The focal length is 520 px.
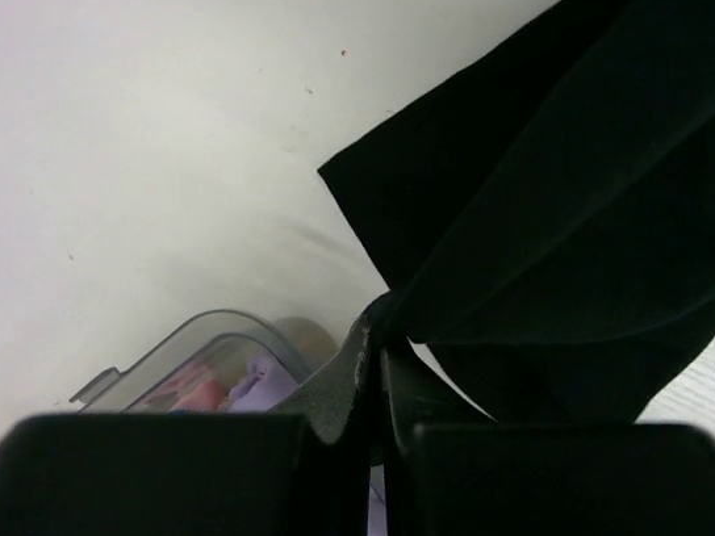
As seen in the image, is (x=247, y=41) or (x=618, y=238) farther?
(x=247, y=41)

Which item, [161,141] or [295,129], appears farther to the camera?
[161,141]

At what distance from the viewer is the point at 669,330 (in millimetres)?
251

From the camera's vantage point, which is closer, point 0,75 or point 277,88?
point 277,88

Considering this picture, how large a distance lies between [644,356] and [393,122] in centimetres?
18.2

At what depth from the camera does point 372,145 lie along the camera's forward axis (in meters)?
0.29

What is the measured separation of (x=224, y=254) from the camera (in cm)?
34.5

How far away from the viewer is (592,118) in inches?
8.93

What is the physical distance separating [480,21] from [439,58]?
27 mm

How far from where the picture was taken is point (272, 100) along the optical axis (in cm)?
31.0

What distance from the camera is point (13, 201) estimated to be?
0.40m

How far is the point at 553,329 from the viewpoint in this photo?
25.3 centimetres

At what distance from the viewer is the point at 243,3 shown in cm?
30.4

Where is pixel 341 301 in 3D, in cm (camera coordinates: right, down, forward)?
(-1.0, 2.1, 32.1)

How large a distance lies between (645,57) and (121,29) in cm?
31.1

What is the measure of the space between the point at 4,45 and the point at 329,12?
253 millimetres

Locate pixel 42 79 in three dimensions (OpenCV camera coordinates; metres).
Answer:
(-0.223, -0.134, 0.368)

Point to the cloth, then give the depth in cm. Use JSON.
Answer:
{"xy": [582, 179], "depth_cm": 23.1}
